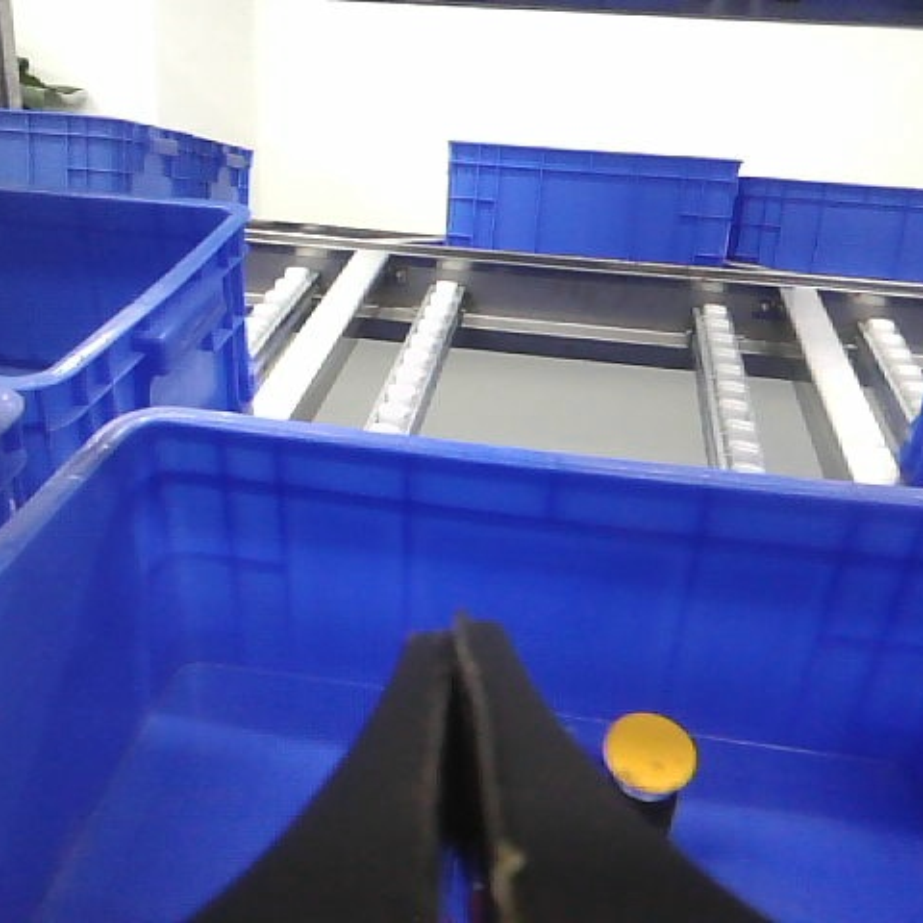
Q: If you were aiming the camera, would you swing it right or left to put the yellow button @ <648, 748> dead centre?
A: right
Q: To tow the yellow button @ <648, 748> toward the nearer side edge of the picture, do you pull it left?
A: no
